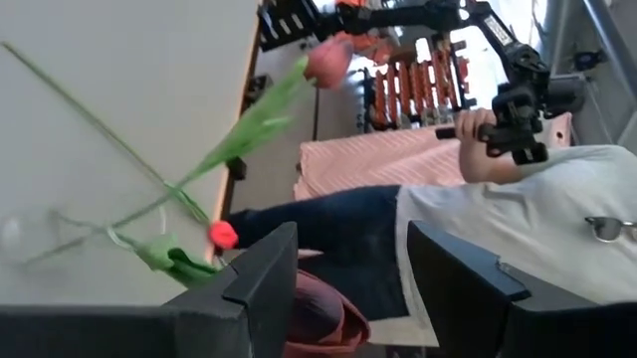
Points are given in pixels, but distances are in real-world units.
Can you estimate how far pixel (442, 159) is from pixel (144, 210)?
about 6.3 feet
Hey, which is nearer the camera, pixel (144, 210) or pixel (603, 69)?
pixel (144, 210)
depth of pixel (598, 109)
about 15.0 feet
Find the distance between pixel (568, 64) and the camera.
about 15.3 feet
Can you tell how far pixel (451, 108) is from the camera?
about 11.5 feet
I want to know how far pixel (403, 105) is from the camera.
about 12.2 feet
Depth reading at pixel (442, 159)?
about 6.7 feet
